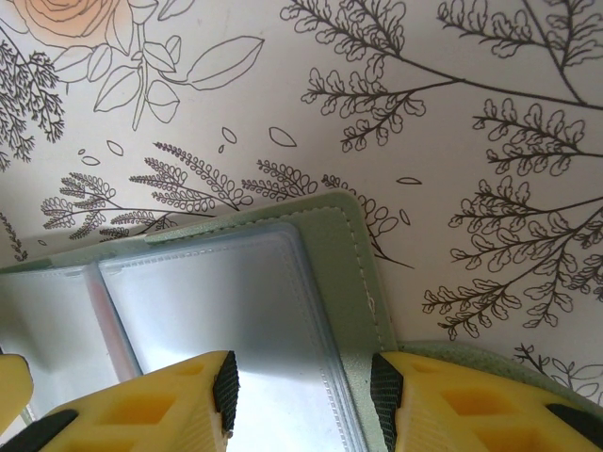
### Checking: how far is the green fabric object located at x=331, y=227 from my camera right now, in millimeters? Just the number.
84

